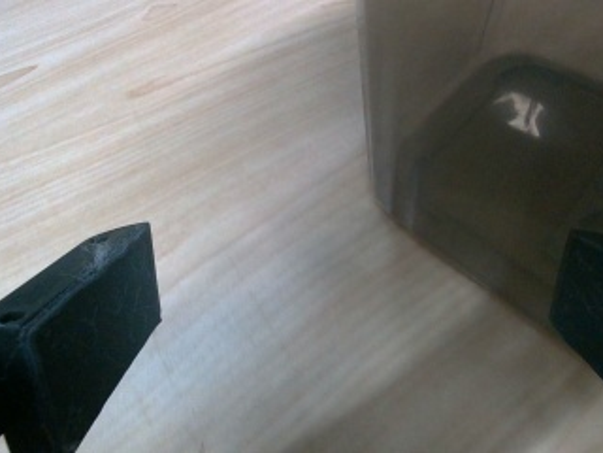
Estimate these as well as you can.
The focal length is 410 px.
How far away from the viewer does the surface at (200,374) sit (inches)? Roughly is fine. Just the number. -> 5
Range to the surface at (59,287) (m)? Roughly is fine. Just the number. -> 0.06
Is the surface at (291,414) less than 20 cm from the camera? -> yes
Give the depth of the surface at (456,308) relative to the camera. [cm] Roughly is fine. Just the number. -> 14
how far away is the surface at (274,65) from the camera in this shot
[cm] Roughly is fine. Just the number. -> 21
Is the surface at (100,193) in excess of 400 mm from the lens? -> no
